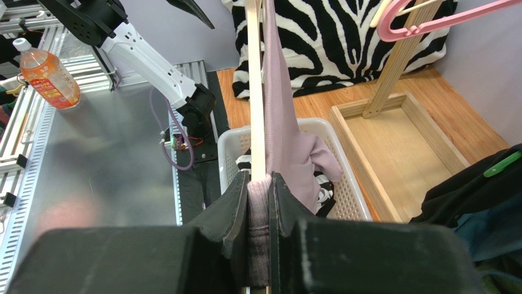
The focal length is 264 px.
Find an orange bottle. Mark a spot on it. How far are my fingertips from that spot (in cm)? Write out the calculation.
Where the fingertips would meet: at (256, 176), depth ≈ 14.9 cm
Orange bottle: at (49, 76), depth ≈ 70.3 cm
Ahead = object depth - fingertip depth = 70.3 - 14.9 = 55.4 cm
Right of the fingertips ≈ -56.2 cm
Down from the fingertips ≈ -20.5 cm
Total distance = √(ahead² + right² + down²) = √(55.4² + (-56.2)² + (-20.5)²) = 81.5 cm
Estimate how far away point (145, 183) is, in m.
0.65
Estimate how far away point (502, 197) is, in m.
0.32
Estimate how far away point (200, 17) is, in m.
0.34
